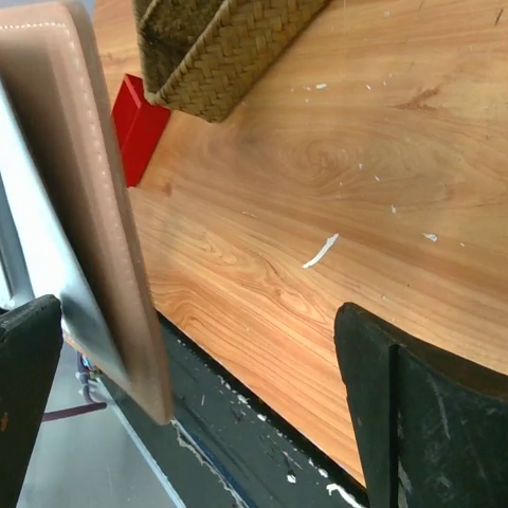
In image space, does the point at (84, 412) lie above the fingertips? no
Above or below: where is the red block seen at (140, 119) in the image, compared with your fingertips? above
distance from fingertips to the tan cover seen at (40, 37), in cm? 8.8
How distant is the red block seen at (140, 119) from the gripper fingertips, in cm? 33.5
